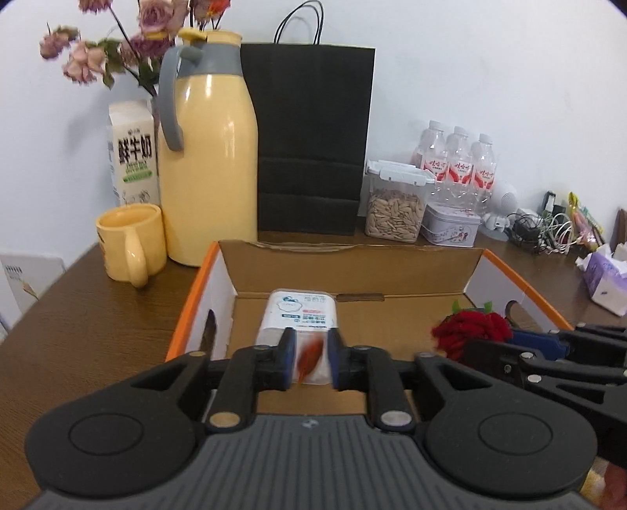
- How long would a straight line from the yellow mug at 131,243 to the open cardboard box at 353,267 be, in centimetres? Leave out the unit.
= 25.5
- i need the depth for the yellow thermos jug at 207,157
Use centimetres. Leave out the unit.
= 31.7
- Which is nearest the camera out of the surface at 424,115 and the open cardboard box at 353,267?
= open cardboard box at 353,267
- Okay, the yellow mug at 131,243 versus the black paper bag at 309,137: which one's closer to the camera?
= yellow mug
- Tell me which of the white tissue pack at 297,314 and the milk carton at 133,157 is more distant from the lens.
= milk carton
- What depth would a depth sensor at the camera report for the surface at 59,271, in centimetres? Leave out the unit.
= 66.0
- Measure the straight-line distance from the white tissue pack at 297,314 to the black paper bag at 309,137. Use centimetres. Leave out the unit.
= 32.0
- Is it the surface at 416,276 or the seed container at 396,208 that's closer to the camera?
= surface at 416,276
